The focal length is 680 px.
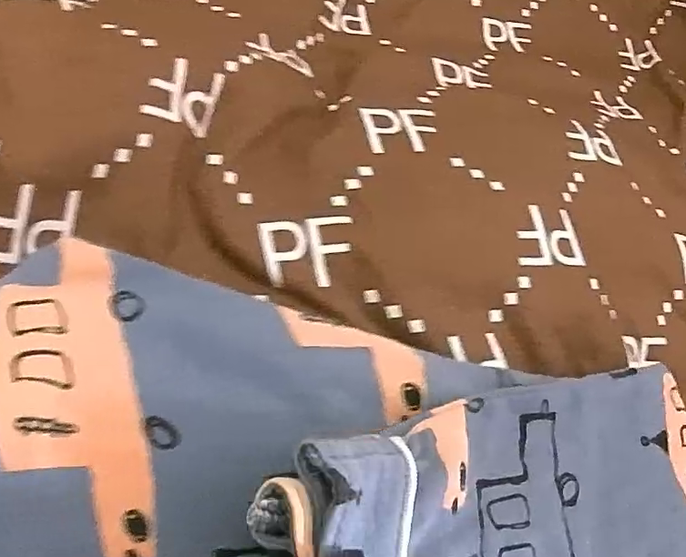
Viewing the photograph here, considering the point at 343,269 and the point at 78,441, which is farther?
the point at 343,269

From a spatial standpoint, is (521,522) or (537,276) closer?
(521,522)

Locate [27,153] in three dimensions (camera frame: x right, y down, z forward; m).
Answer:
(-0.098, -0.043, 0.195)

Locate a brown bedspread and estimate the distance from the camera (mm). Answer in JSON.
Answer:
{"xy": [213, 75], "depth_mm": 245}

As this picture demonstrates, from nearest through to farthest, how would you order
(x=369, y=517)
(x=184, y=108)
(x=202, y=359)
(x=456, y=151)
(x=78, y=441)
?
1. (x=369, y=517)
2. (x=78, y=441)
3. (x=202, y=359)
4. (x=184, y=108)
5. (x=456, y=151)

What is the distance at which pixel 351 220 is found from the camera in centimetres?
24.9

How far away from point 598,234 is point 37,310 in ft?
0.746

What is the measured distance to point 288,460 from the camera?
0.615ft

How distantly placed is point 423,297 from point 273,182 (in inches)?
2.74

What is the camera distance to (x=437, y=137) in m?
0.279

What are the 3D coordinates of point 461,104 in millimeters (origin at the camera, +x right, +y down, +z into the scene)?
(54, -81, 298)

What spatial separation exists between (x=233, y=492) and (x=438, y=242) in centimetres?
12.3

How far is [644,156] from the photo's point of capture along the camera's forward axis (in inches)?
13.04

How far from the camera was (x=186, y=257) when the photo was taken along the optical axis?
0.755 feet

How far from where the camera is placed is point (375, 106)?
0.283 m

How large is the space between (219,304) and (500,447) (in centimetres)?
9.8

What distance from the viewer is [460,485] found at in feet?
0.607

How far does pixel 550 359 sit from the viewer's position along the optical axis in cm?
25.5
